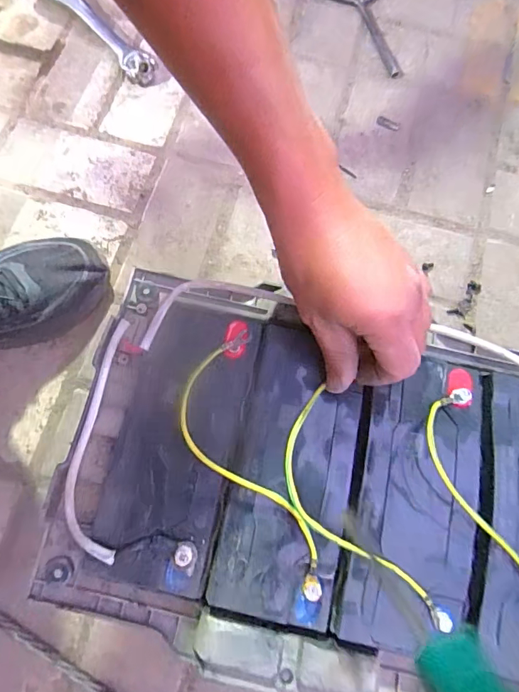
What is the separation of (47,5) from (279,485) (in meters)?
0.693

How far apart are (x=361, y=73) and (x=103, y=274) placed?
0.425 meters

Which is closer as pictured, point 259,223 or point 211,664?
point 211,664

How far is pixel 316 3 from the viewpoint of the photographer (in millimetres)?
585

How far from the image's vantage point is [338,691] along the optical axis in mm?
275

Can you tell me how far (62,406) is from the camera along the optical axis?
48.0cm

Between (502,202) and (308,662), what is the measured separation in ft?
1.673

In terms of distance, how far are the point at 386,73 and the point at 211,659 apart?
0.638 metres

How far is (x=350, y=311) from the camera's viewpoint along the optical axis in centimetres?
23.8

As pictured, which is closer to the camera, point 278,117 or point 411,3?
point 278,117

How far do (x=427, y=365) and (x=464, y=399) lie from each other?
0.102 feet

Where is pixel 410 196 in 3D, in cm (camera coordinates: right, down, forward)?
(18.5, -18.5, 53.1)

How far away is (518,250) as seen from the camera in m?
0.516

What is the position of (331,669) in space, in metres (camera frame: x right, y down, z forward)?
(0.041, 0.182, 0.277)

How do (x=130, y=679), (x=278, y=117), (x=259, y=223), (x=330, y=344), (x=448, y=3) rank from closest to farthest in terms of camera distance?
(x=278, y=117) → (x=330, y=344) → (x=130, y=679) → (x=259, y=223) → (x=448, y=3)

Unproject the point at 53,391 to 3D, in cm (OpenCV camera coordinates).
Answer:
(-21.8, 4.5, 48.1)

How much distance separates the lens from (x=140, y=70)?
21.33 inches

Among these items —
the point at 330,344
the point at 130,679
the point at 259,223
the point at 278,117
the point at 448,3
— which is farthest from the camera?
the point at 448,3

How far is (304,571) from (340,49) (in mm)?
613

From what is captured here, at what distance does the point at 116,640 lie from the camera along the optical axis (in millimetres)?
444

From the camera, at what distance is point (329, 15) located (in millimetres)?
581

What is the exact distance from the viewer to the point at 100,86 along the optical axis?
1.822 feet

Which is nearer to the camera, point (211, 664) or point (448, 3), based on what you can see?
point (211, 664)
